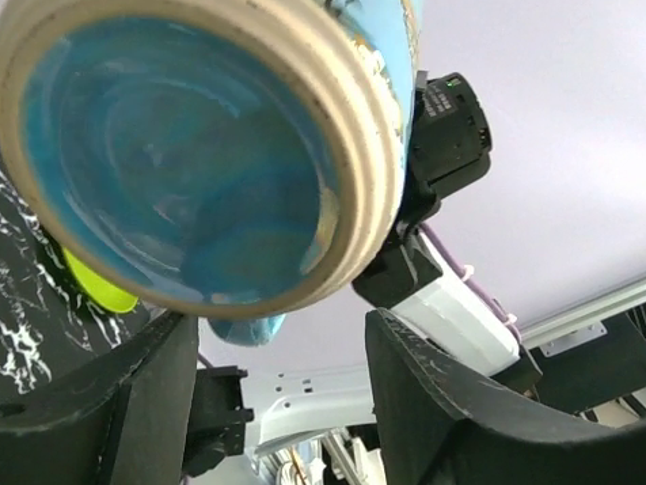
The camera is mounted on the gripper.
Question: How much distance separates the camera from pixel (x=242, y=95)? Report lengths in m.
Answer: 0.096 metres

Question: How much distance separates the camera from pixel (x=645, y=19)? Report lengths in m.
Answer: 0.720 metres

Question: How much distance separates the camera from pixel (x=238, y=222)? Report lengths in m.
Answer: 0.113 metres

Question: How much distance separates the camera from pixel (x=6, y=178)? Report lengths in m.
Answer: 0.565 metres

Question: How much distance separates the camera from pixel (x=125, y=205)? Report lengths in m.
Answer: 0.113 metres

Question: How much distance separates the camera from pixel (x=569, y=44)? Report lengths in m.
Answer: 0.724 metres

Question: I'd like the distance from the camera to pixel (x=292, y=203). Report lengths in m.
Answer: 0.107 metres

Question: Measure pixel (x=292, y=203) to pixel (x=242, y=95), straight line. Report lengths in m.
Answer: 0.023 metres

